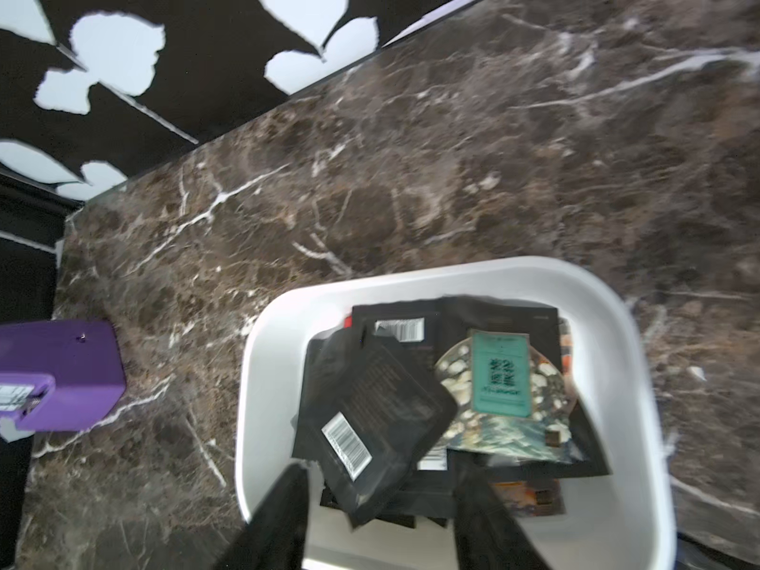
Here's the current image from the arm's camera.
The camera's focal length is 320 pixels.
Question: Determine the left-right offset of the storage box at (614, 531) from the fingertips.
Answer: My estimate is 12.3 cm right.

Question: Determine the left-right offset of the barcode at (338, 432) from the fingertips.
Answer: My estimate is 2.6 cm left.

Question: camera image wise should i go up or down to be aiming at the storage box at (614, 531)
Answer: I'd say down.

